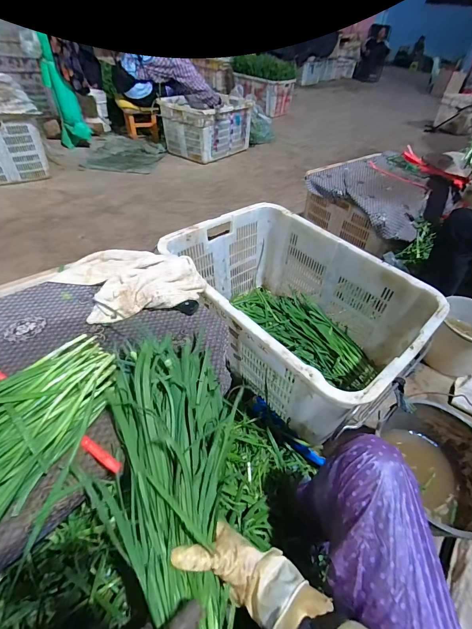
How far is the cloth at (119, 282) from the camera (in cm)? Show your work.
Endpoints: (49, 280), (205, 286)
Actual span: about 34.6 cm
Span in the image = sqrt((205 - 49)^2 + (286 - 280)^2) = 156 px
Focal length: about 300 px
Distance from the camera = focal length * actual span / span in the image = 300 * 34.6 / 156 = 66.5 cm
